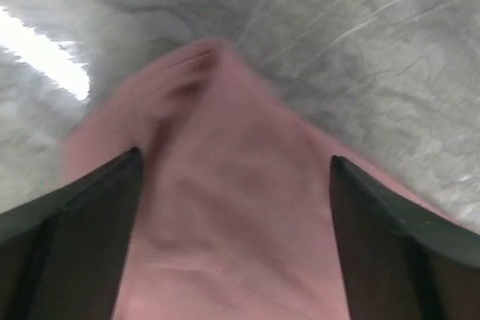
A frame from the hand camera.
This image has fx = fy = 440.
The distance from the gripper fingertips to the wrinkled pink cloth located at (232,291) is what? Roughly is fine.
about 7 cm
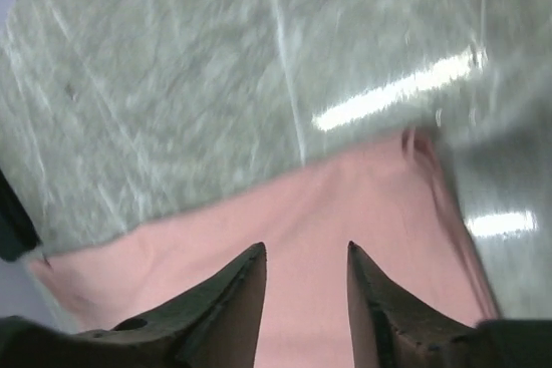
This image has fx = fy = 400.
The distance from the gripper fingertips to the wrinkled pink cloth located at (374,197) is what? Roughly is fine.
about 6 cm
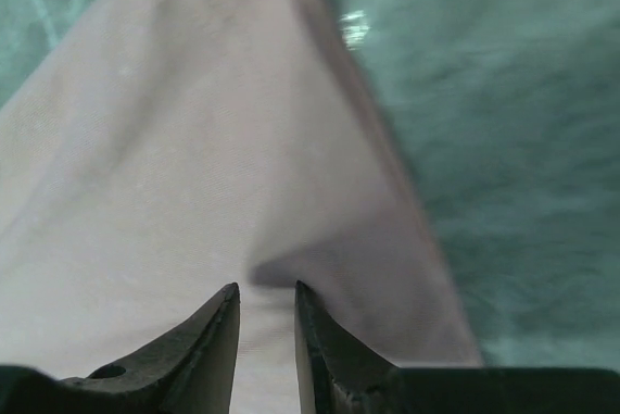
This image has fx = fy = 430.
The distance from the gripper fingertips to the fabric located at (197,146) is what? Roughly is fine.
about 6 cm
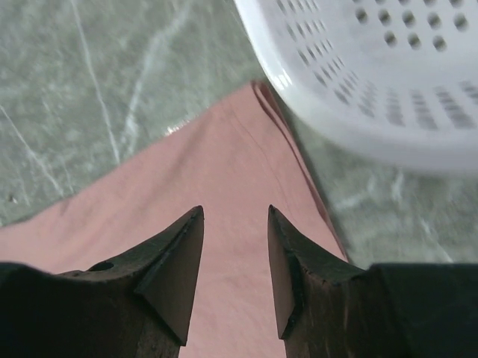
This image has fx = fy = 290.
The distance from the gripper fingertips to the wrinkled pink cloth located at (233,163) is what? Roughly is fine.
about 9 cm
